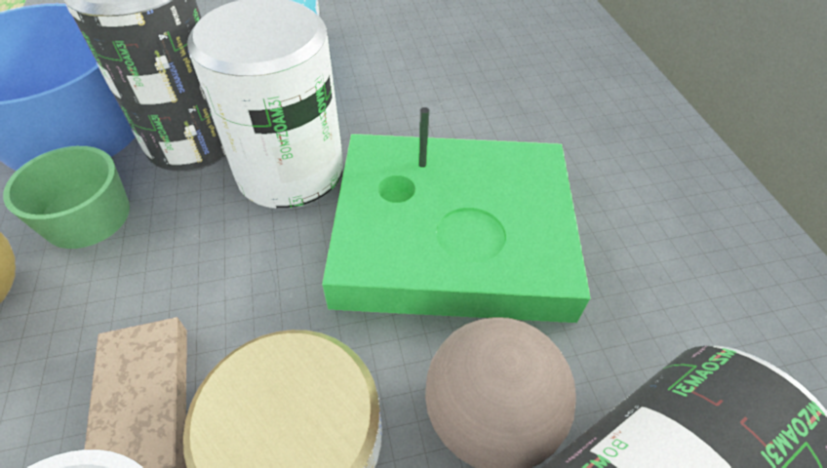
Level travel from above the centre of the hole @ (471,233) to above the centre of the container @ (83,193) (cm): 25 cm
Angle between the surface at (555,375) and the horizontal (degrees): 36°
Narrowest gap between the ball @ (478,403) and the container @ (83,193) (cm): 22 cm
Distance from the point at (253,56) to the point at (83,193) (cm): 17 cm
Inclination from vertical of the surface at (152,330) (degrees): 90°
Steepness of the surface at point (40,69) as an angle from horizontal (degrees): 81°
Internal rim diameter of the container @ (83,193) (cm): 5 cm
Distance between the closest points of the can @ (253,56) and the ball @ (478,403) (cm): 14 cm
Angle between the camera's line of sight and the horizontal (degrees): 52°
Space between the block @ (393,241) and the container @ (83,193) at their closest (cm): 14 cm
